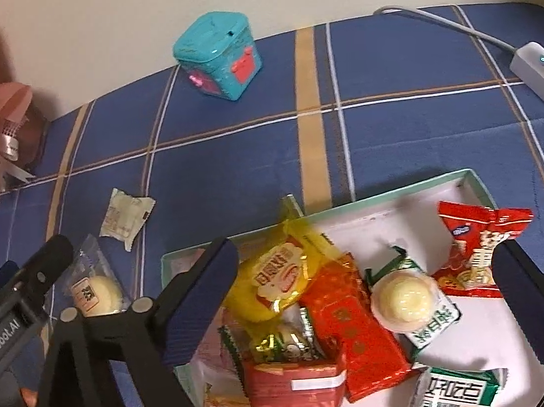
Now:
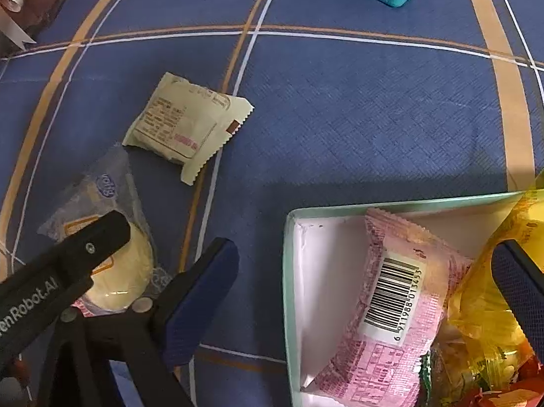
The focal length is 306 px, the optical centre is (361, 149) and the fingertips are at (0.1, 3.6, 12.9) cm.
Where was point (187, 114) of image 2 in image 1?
[122, 213]
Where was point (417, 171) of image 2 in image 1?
[239, 219]
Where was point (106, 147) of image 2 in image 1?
[84, 238]
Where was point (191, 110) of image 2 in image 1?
[124, 210]
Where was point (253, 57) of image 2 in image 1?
[153, 169]
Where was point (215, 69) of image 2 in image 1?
[136, 181]
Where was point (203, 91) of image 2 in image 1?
[128, 198]
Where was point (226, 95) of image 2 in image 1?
[139, 198]
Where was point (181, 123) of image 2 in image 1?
[120, 219]
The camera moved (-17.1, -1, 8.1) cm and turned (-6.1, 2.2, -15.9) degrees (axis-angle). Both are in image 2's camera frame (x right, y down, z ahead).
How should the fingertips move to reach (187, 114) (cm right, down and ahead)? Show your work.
Same point in image 1: (122, 213)
Lens distortion: too large to triangulate
Estimated depth ≈ 16.7 cm
Right of the camera ≈ -10.8 cm
Down from the camera ≈ -2.2 cm
Offset = (right, down, depth) - fingertips = (-10.8, -2.2, 16.7) - (0.1, 3.6, 12.9) = (-10.9, -5.8, 3.8) cm
Between the fingers? no
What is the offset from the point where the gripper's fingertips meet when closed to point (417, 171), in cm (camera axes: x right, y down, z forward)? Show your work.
Same point in image 1: (239, 219)
Lens distortion: too large to triangulate
Estimated depth ≈ 18.6 cm
Right of the camera = (x - centre x) * depth / focal length = (417 - 361) * 18.6 / 306 = 3.4 cm
Down from the camera = (y - centre y) * depth / focal length = (171 - 149) * 18.6 / 306 = 1.3 cm
Offset = (right, down, depth) - fingertips = (3.4, 1.3, 18.6) - (0.1, 3.6, 12.9) = (3.3, -2.3, 5.7) cm
Between the fingers? no
